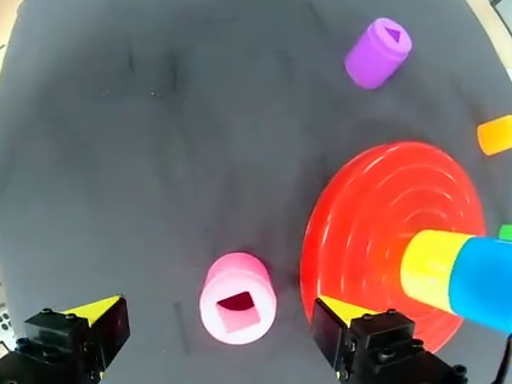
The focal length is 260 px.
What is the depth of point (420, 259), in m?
0.119
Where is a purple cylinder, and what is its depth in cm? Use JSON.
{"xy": [384, 45], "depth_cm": 11.4}
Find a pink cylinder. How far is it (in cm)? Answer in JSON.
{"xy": [236, 322], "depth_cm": 11.2}
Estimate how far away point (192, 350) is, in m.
0.163
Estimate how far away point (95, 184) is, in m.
0.169
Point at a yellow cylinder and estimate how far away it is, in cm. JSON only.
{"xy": [433, 249], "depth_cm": 11.3}
